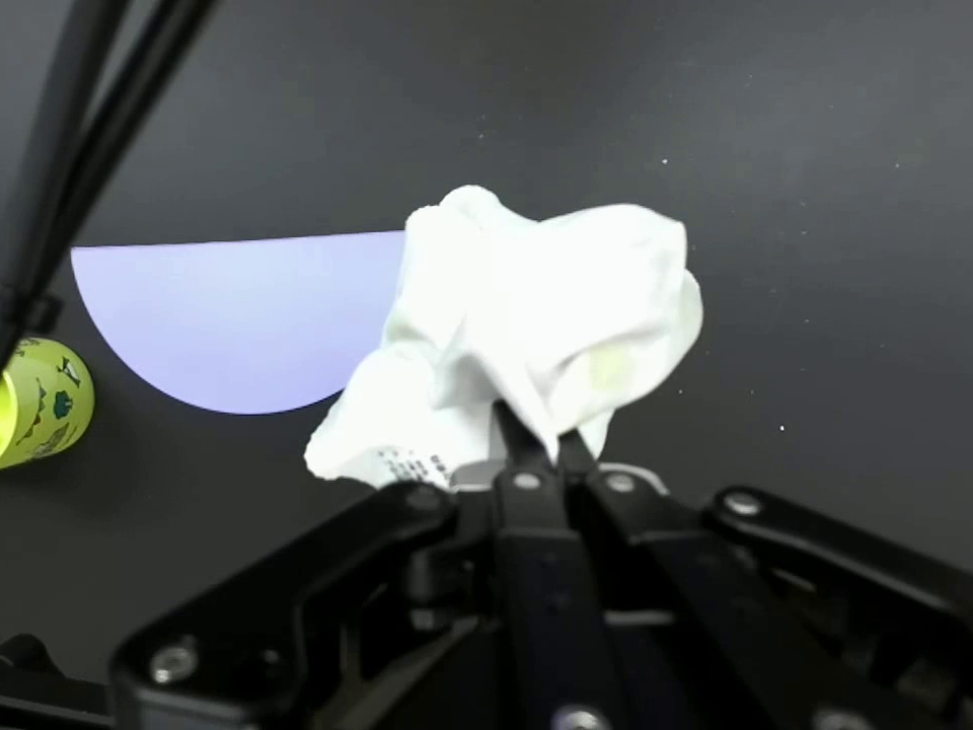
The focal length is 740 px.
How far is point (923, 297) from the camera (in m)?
0.480
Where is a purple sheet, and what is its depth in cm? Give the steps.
Position in the image: (239, 320)
Edges: (237, 241), (246, 412)
Apparent size = sqrt((246 - 237)^2 + (412 - 241)^2) = 171 px
True size: about 11.9 cm
Distance from the camera = focal length * true size / apparent size = 740 * 11.9 / 171 = 51.5 cm
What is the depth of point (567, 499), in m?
0.133
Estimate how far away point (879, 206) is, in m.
0.480
